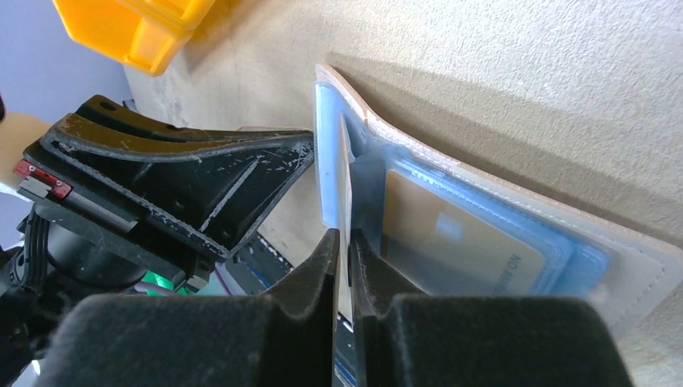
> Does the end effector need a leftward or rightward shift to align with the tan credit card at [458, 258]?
Right, as far as I can tell.
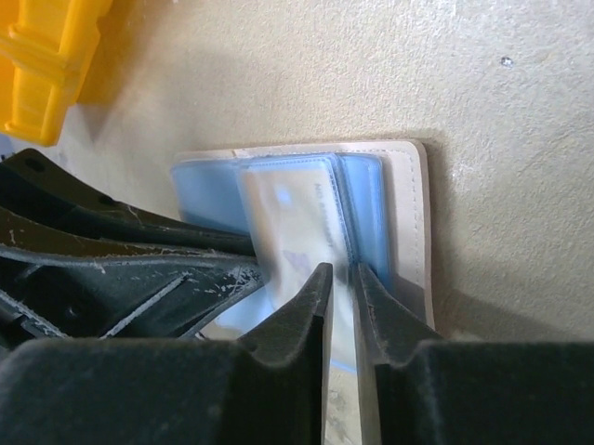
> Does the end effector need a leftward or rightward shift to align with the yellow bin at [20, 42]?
Left, as far as I can tell.
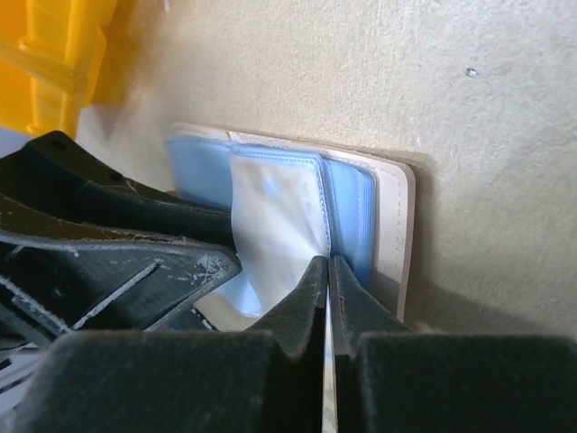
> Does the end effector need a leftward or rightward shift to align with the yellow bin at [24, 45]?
Left, as far as I can tell.
